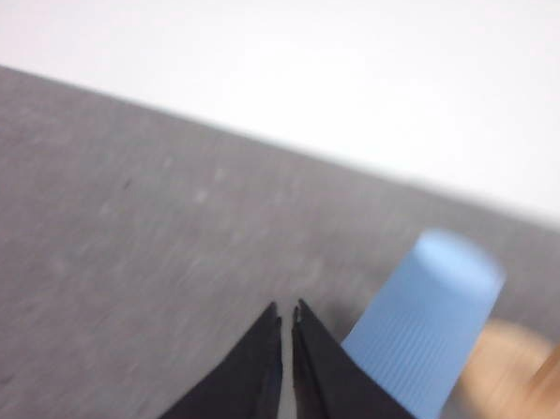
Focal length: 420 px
- true distance the spot at (504, 344) to the spot at (184, 415) (meters): 0.38
- true distance the upside-down cup @ (430, 325) to the spot at (130, 216) (meters): 0.28
- true distance the spot at (277, 132) to the spot at (552, 48) (meters): 0.46
- true distance the spot at (513, 381) to the spot at (26, 274) (meters): 0.37
- the spot at (513, 381) distance to camera (meters): 0.33
- distant one of the upside-down cup @ (430, 325), the spot at (184, 415): upside-down cup @ (430, 325)
- greater camera distance (the spot at (552, 48), the spot at (26, 274)): spot at (552, 48)
